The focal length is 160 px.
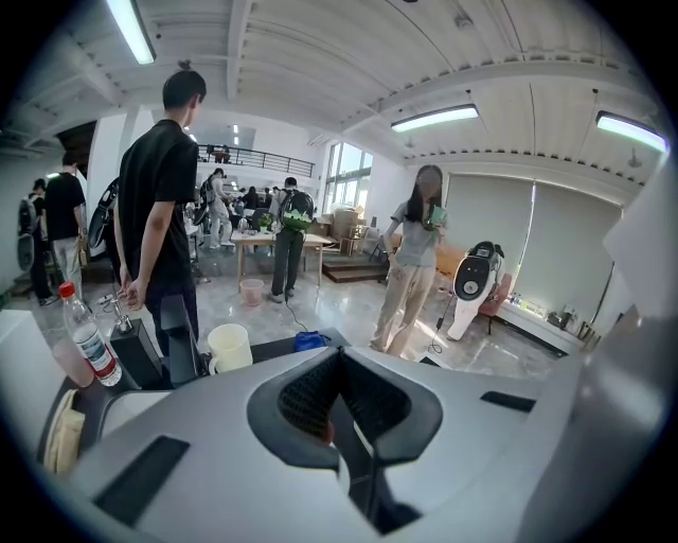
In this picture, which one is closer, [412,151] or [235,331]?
[235,331]

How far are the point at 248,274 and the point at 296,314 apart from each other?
128.2 cm

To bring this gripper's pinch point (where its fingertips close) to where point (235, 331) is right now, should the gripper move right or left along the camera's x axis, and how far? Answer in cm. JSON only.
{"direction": "left", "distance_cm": 23.1}

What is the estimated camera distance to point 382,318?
4.167ft

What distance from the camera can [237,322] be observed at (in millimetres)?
1497

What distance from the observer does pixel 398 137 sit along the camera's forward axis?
2.529 meters

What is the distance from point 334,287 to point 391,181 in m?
3.124

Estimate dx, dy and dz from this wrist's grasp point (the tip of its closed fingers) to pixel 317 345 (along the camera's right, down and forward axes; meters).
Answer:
(-0.062, 0.140, 0.281)

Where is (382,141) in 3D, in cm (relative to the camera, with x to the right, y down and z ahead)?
(94.4, -272.1, 280.9)

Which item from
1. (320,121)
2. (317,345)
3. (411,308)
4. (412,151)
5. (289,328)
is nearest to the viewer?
(317,345)

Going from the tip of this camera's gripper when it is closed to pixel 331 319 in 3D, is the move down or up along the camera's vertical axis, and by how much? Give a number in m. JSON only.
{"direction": "down", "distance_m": 0.527}

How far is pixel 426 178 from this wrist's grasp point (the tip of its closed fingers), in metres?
1.185

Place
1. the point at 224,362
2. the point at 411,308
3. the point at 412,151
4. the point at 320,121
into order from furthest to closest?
the point at 412,151
the point at 320,121
the point at 411,308
the point at 224,362

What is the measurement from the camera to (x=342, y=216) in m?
4.075

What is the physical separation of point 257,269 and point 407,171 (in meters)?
3.987

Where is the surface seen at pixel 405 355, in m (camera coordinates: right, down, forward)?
(0.677, 0.869, 1.449)

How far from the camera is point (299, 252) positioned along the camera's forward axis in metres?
1.972

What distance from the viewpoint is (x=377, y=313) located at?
6.813ft

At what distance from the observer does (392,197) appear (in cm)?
376.8

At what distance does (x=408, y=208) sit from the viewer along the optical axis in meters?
1.034

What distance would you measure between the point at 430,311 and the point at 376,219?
2.752m

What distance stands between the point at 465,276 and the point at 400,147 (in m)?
3.203

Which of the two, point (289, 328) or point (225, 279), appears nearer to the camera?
point (289, 328)

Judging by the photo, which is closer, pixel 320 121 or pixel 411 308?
pixel 411 308

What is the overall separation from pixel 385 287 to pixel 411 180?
8.808 ft

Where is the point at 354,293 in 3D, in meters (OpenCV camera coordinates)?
(0.256, 0.370, 2.538)

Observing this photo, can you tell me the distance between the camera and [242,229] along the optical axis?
2.064 meters
